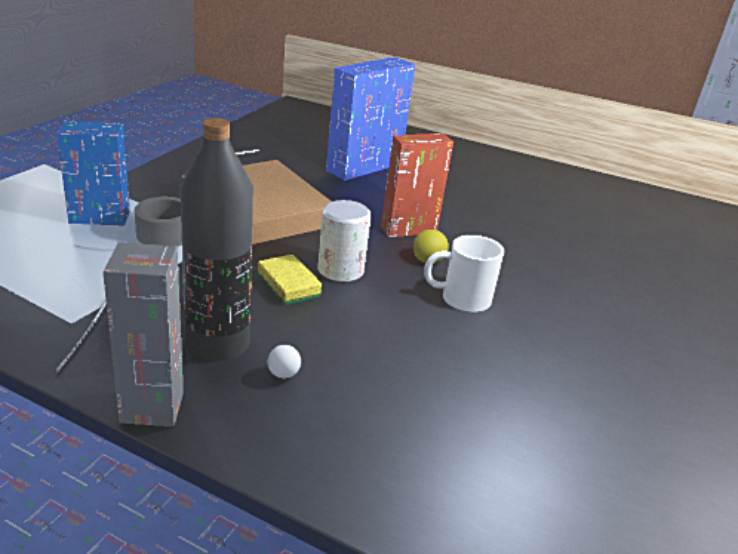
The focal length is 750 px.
**Question:** The ball near 283,362 is how far from the camera in m?
**Answer:** I'd estimate 0.93 meters.

**Question:** How much farther than the surface at 483,271 is the surface at 337,71 from the camera in m?
**Answer:** 0.33 meters more distance.

**Question:** The box near 94,172 — depth in m?
**Answer:** Maybe 1.21 meters.

**Question:** The surface at 403,128 and the surface at 285,190: which is further from the camera?
**Answer:** It would be the surface at 403,128.

